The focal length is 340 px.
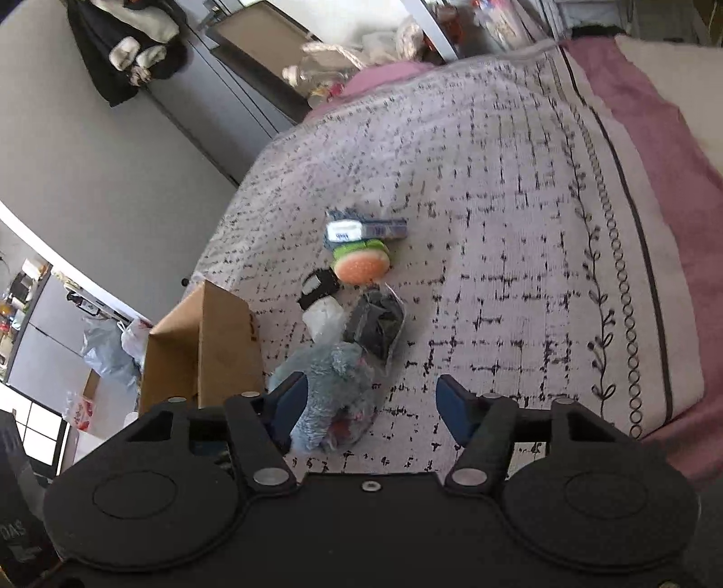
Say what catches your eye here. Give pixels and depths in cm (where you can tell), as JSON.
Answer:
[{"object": "pink sheet", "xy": [655, 113]}, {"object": "fluffy blue plush", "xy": [332, 398], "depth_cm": 24.3}, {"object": "orange-and-green burger plush", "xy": [362, 263], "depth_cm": 33.9}]

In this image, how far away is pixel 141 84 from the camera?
3.406ft

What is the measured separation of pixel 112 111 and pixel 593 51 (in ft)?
6.086

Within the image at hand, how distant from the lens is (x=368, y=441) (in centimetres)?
27.3

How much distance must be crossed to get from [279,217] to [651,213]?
558 millimetres

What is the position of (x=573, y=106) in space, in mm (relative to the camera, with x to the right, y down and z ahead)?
(283, -267, 354)

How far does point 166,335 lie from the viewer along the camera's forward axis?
436 mm

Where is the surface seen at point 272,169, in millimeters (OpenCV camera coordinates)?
(-222, -287, 698)

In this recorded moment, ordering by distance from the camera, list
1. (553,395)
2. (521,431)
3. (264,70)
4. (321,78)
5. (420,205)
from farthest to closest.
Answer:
(321,78), (264,70), (420,205), (553,395), (521,431)

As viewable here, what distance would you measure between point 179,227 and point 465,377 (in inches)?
65.95

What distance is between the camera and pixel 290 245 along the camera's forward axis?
50.3 centimetres

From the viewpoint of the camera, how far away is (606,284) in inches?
9.43

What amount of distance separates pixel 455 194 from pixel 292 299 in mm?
241

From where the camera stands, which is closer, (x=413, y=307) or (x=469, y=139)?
(x=413, y=307)

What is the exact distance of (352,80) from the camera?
2.506 ft

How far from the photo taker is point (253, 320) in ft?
1.461

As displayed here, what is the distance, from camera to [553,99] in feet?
1.253
